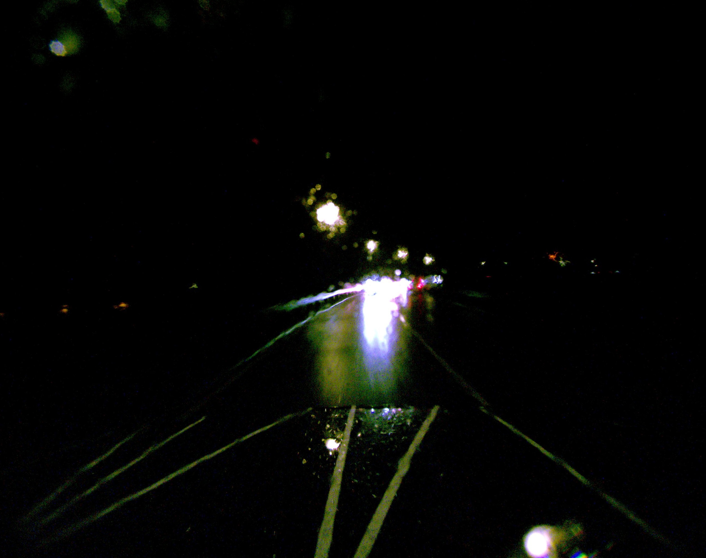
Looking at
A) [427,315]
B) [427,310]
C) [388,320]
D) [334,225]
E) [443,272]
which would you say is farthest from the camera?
[443,272]

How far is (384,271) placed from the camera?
6414 cm

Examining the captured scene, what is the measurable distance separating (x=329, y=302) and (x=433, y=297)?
9.77 meters

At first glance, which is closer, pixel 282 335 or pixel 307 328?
pixel 282 335

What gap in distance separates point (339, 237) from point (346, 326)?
1366cm

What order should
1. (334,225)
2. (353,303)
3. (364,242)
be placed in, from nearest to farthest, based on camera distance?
(353,303), (334,225), (364,242)

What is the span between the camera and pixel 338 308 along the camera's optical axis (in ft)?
50.3

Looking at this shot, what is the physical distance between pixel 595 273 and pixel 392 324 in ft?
37.9

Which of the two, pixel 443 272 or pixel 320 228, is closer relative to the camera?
pixel 320 228

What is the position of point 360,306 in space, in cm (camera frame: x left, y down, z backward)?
(-40, 159, -1622)

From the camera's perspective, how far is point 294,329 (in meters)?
8.52

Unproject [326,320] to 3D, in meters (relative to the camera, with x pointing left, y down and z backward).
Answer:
(1.19, 1.65, -10.69)

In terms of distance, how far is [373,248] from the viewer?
4291cm

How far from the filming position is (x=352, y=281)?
185ft

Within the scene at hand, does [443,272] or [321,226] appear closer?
[321,226]

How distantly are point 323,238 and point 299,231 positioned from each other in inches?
78.7

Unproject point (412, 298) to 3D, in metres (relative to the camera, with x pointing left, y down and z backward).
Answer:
(-6.33, 1.83, -27.10)

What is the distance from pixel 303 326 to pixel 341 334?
1.98 meters

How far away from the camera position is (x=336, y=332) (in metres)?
8.10

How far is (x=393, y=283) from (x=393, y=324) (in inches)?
1443

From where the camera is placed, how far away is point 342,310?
14088 millimetres

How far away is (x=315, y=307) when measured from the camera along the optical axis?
15.5 metres

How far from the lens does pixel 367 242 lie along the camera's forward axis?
44.1 meters
